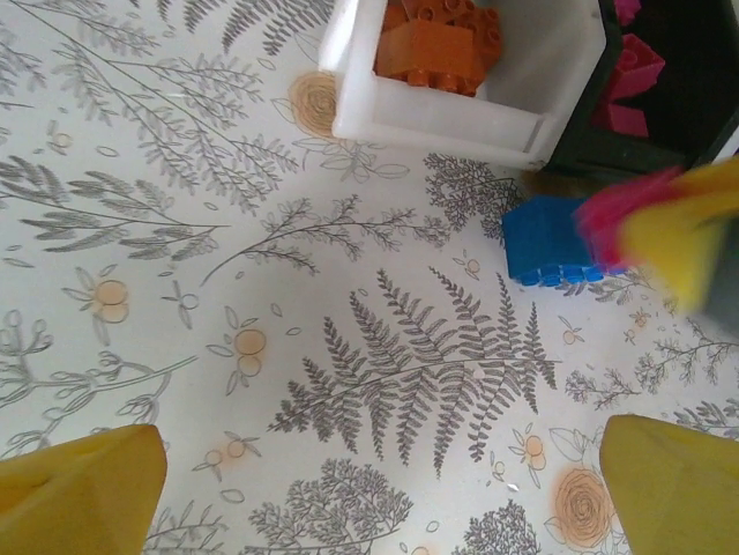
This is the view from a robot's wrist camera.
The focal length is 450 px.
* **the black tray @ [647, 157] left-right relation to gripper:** Right.
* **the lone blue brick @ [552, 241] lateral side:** Right.
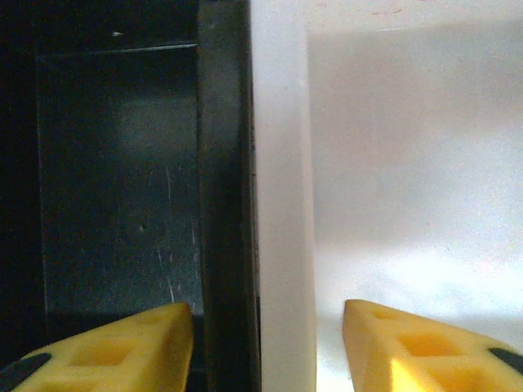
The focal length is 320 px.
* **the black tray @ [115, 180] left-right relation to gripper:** Left.
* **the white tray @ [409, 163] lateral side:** Right.
